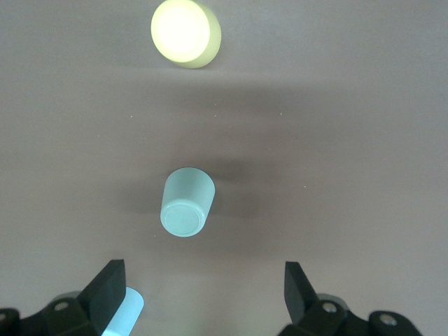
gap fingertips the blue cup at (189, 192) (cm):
18.8
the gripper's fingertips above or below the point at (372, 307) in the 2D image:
above
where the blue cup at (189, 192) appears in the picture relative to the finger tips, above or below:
above
